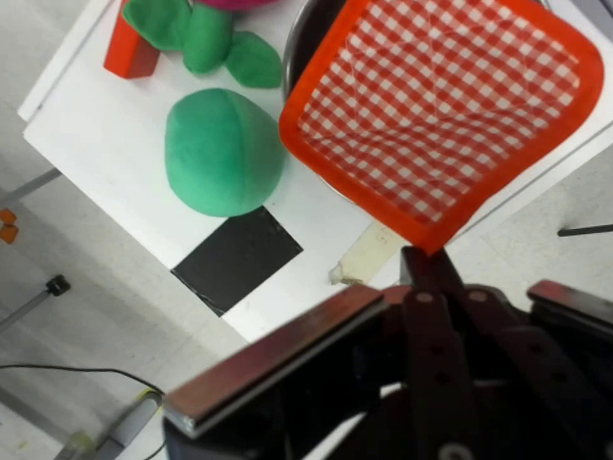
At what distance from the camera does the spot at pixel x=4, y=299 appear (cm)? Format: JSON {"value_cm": 159.3}
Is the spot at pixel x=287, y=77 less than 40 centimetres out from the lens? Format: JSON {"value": true}
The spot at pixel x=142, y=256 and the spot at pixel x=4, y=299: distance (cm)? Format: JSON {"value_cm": 56.4}
